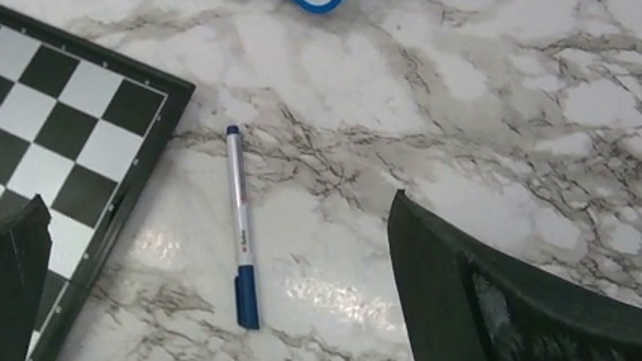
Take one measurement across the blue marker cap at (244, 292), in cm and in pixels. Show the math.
True size ≈ 3.9 cm
Endpoints: (242, 267), (249, 328)
Size in the image = √((249 − 242)² + (328 − 267)²) = 61 px
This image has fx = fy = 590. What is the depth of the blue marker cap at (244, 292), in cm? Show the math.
Depth = focal length × true size ÷ size in the image = 590 × 3.9 ÷ 61 = 37.7 cm
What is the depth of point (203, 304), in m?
0.396
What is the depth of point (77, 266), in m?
0.386
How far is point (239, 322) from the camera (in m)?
0.385
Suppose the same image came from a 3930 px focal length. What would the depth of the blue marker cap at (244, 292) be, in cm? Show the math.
Depth = focal length × true size ÷ size in the image = 3930 × 3.9 ÷ 61 = 251.3 cm
